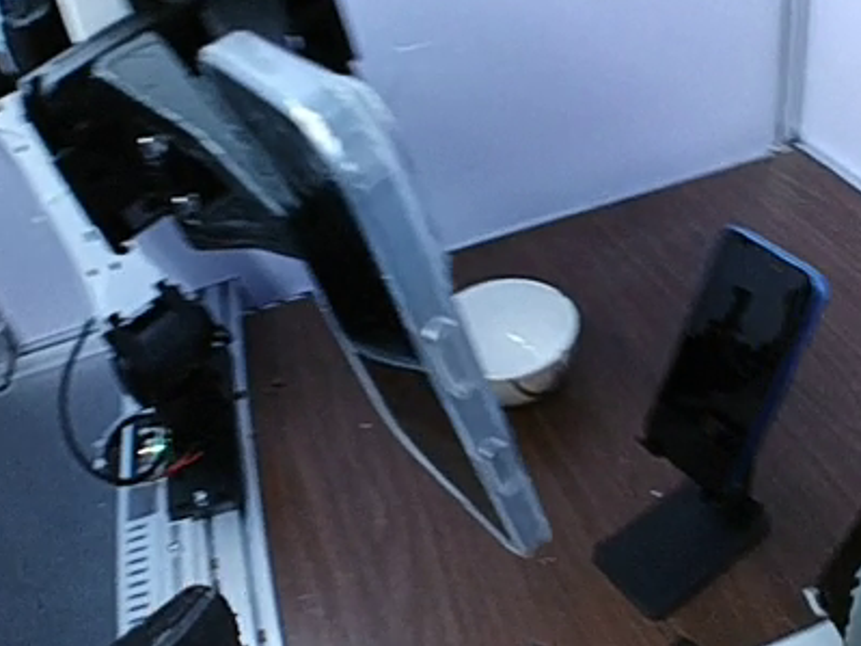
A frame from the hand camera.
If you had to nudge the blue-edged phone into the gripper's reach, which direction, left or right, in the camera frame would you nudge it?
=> left
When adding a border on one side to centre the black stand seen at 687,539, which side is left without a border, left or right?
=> left
